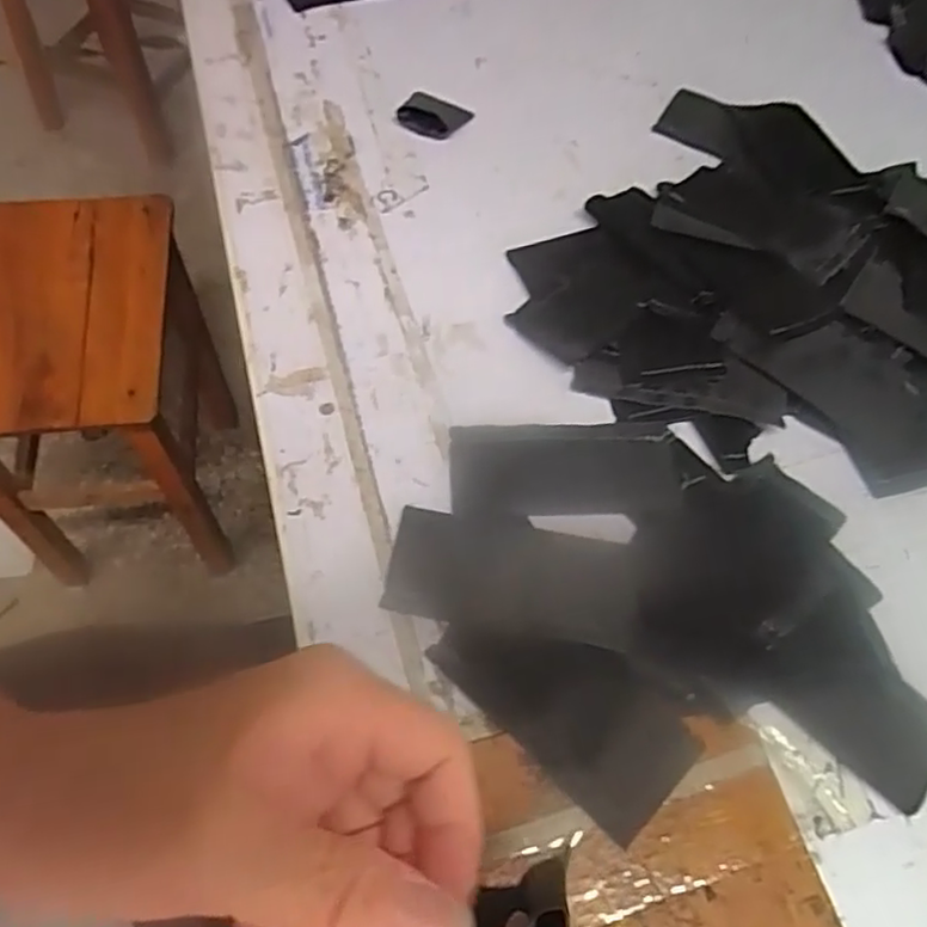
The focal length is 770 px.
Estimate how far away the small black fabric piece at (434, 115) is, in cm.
52.3
